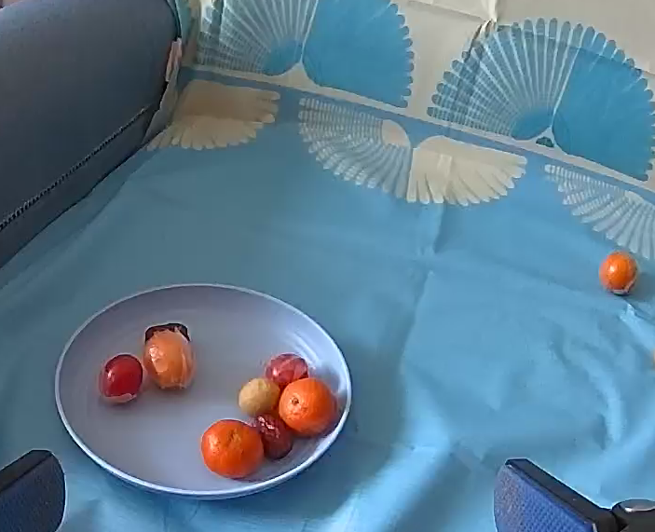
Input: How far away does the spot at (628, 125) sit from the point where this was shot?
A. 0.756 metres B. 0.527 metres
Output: A
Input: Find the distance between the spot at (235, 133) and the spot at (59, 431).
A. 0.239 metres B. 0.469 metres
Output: B
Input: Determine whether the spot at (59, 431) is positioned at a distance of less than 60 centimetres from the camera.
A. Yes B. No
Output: A
